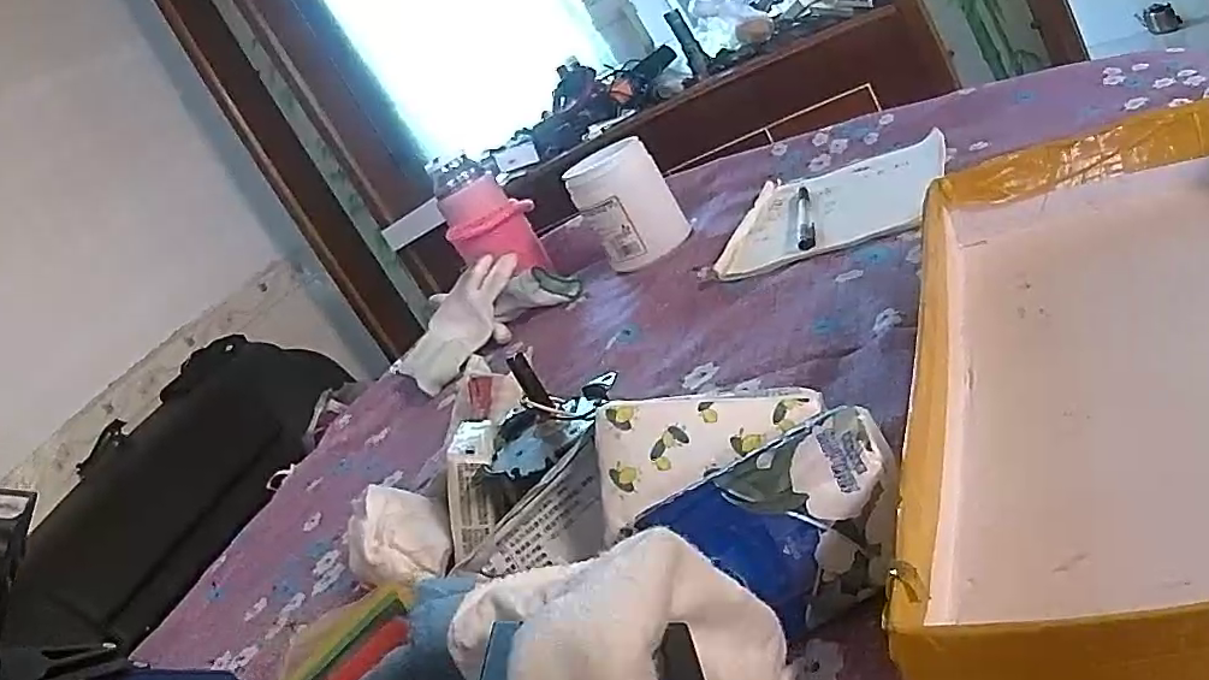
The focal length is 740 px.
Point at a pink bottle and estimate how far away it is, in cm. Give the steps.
Pixel: (480, 219)
Opposite edges: (446, 230), (531, 205)
Size in pixels = √((531 - 446)² + (230 - 205)²) = 89 px
Physical size ≈ 9.2 cm
Distance = focal length × physical size / size in pixels = 740 × 9.2 / 89 = 76.5 cm
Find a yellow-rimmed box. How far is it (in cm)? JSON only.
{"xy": [1008, 654], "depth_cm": 12.9}
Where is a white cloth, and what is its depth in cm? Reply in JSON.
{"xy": [587, 649], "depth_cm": 9.9}
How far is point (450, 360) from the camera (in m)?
0.665
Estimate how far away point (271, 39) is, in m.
1.454
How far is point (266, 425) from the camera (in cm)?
154.3
